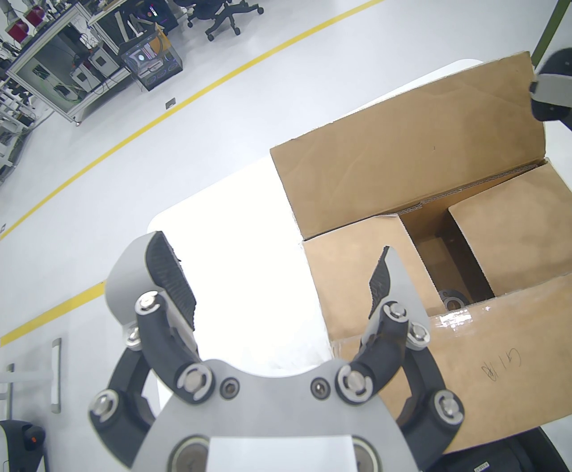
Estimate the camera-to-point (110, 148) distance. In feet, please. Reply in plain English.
About 6.9 feet.
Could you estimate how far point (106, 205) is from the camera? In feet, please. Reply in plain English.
That's 5.8 feet.
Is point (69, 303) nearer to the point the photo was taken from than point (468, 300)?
no
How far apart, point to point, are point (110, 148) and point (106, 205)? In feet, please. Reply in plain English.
Straight line: 2.5 feet.
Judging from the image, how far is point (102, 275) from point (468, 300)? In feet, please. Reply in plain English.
6.5 feet or so.
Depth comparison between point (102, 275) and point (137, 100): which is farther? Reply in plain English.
It's point (137, 100).
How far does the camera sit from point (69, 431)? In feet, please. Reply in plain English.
About 3.7 feet from the camera.
